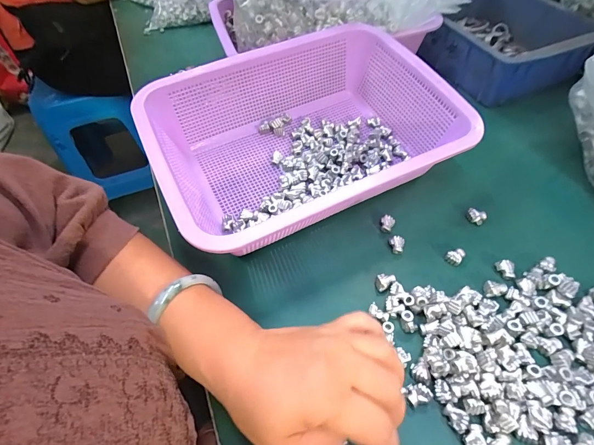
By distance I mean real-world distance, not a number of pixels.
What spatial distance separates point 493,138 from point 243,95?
12.77 inches

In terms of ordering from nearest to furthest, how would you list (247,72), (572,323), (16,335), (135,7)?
1. (16,335)
2. (572,323)
3. (247,72)
4. (135,7)

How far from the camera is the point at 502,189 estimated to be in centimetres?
37.3

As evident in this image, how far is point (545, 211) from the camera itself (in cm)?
35.7

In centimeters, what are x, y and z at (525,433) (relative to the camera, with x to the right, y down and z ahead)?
(15.6, 14.4, 22.7)

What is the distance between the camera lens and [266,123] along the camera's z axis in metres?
0.419

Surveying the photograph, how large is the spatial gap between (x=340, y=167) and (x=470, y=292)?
0.185 metres

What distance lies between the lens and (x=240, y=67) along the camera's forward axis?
37.4 cm

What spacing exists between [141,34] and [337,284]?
2.041 feet

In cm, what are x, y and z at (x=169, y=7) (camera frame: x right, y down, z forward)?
(-24.9, -41.9, 64.8)

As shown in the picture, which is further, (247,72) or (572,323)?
(247,72)

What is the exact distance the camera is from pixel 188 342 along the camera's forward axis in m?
0.215

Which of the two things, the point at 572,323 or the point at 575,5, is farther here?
the point at 575,5

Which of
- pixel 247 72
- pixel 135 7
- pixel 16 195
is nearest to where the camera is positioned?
pixel 16 195

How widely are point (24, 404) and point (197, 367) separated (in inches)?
3.85

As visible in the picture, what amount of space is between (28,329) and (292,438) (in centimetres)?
14.1

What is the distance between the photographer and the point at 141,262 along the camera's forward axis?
0.837 feet

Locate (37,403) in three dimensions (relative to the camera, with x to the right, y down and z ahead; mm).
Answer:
(-100, 70, 128)

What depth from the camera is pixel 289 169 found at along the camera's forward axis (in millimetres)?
384

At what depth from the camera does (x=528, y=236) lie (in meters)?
0.336

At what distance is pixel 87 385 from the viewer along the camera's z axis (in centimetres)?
14.5

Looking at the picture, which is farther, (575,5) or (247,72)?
(575,5)

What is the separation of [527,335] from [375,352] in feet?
0.479
